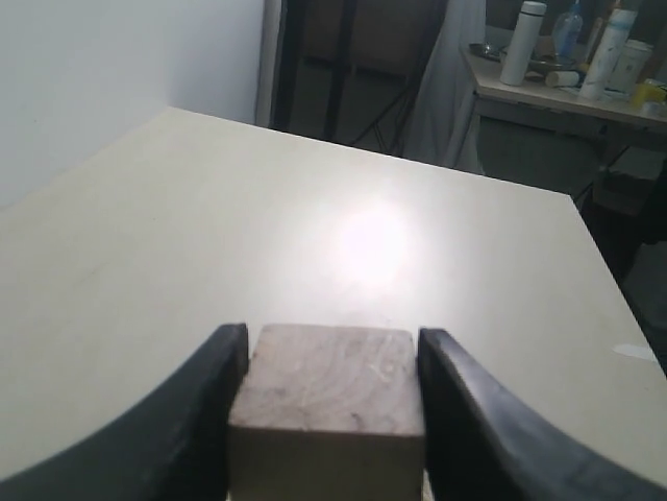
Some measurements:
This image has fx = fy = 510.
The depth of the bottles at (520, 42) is 60 inches.
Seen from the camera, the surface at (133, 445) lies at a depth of 3 inches.
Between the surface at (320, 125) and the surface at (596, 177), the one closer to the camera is the surface at (596, 177).
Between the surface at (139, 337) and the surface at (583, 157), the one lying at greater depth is the surface at (583, 157).
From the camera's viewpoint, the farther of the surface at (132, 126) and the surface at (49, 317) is the surface at (132, 126).
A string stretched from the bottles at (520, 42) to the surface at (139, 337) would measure 58 inches.
